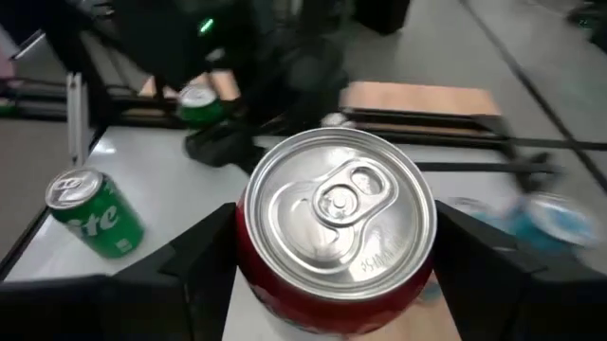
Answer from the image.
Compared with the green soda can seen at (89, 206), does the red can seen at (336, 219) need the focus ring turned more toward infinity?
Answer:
no
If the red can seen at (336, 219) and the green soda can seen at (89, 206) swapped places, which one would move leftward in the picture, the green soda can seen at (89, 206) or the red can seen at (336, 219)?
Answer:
the red can
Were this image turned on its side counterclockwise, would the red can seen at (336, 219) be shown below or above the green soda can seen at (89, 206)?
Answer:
above
